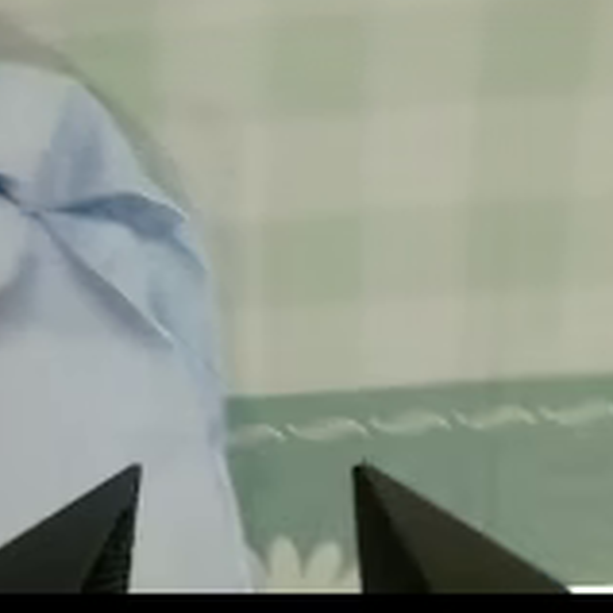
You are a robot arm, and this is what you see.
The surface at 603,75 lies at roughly 34 centimetres from the camera.
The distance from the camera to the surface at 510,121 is 34 centimetres.
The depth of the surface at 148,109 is 34 centimetres.
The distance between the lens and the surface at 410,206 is 35 centimetres.
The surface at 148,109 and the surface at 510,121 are 14 centimetres apart.
